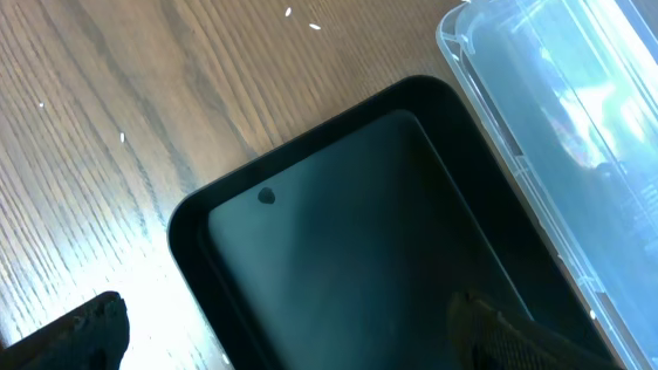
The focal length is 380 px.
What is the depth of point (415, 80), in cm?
22.7
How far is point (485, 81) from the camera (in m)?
0.269
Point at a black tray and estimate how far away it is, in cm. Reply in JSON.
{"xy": [370, 221], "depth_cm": 25.5}
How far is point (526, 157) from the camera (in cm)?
26.5
